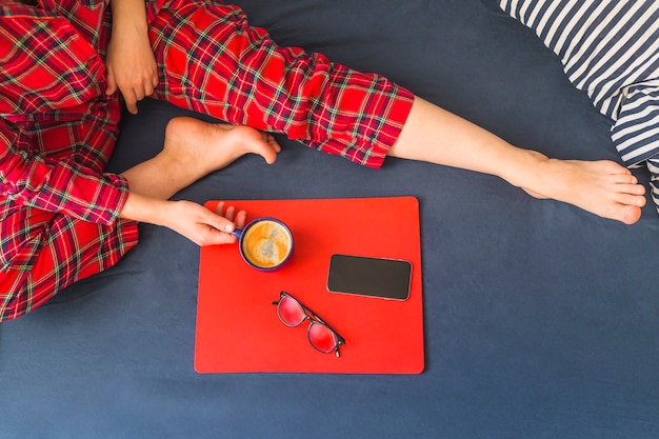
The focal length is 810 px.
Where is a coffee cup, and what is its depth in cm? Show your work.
Location: (264, 243)
Opposite edges: (232, 233), (292, 251)
Size in pixels = sqrt((292 - 232)**2 + (251 - 233)**2) = 63 px
Actual size ~ 10.8 cm
Depth = focal length * actual size / size in pixels = 810 * 10.8 / 63 = 138.9 cm
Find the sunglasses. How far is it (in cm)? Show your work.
Location: (315, 323)
Opposite edges: (279, 299), (339, 355)
Size in pixels = sqrt((339 - 279)**2 + (355 - 299)**2) = 82 px
Actual size ~ 14.0 cm
Depth = focal length * actual size / size in pixels = 810 * 14.0 / 82 = 138.3 cm
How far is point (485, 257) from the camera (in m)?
1.41
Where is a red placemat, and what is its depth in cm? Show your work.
Location: (304, 277)
Opposite edges: (197, 325), (420, 260)
Size in pixels = sqrt((420 - 197)**2 + (325 - 260)**2) = 232 px
Actual size ~ 40.7 cm
Depth = focal length * actual size / size in pixels = 810 * 40.7 / 232 = 142.1 cm
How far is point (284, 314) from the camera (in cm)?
140.5
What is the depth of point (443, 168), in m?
1.46
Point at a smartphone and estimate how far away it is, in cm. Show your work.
Location: (370, 276)
Opposite edges: (328, 272), (411, 280)
Size in pixels = sqrt((411 - 328)**2 + (280 - 272)**2) = 83 px
Actual size ~ 14.3 cm
Depth = focal length * actual size / size in pixels = 810 * 14.3 / 83 = 139.6 cm
